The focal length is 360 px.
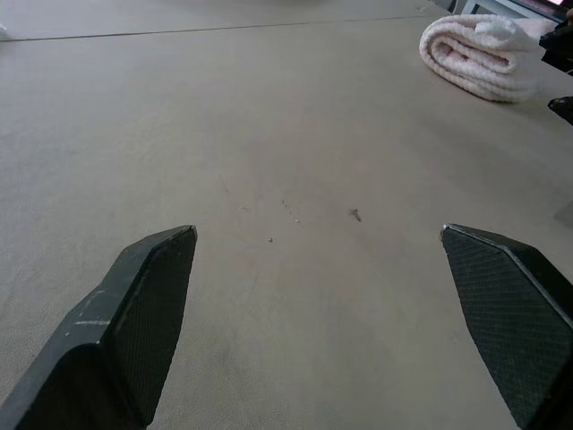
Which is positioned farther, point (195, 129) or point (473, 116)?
point (473, 116)

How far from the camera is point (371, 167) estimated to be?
0.231m

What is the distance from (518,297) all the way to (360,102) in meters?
0.252

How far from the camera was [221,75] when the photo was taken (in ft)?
0.912

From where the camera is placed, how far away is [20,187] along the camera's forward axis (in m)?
0.158

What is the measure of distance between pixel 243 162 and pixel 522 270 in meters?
0.160

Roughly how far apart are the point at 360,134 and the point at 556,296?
20.9 centimetres

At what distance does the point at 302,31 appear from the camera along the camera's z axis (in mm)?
379

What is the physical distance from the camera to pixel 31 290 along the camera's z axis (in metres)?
0.127

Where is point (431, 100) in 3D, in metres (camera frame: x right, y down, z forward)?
(0.135, -0.108, 0.326)

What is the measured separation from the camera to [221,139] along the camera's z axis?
0.715ft

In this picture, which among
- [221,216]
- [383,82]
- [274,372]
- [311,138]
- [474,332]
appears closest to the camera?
[474,332]

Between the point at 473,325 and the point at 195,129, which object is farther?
the point at 195,129

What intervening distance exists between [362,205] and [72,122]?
170mm

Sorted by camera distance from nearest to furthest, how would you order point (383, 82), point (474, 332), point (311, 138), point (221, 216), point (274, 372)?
1. point (474, 332)
2. point (274, 372)
3. point (221, 216)
4. point (311, 138)
5. point (383, 82)

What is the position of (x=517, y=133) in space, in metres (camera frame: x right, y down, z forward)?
(0.209, -0.076, 0.316)

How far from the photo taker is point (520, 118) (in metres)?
0.341

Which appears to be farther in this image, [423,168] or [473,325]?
[423,168]

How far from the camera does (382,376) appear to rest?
130 millimetres

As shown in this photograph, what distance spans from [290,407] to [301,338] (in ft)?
0.084

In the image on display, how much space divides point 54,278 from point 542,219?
0.274m

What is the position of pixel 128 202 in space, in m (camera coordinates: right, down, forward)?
(-0.075, -0.006, 0.167)

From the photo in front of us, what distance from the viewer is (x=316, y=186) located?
204 millimetres
